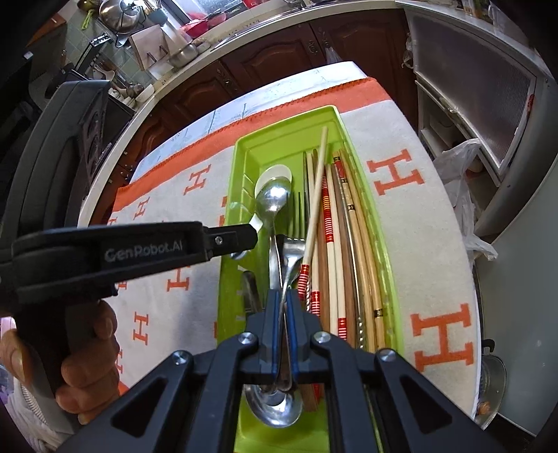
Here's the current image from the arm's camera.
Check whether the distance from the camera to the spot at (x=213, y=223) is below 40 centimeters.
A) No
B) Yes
B)
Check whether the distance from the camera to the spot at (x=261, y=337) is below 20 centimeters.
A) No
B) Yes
B)
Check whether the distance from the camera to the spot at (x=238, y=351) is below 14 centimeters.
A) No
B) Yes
B)
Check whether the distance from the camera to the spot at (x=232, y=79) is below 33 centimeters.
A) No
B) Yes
A)
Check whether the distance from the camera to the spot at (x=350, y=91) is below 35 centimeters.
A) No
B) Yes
B)
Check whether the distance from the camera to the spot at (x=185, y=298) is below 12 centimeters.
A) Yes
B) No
B)
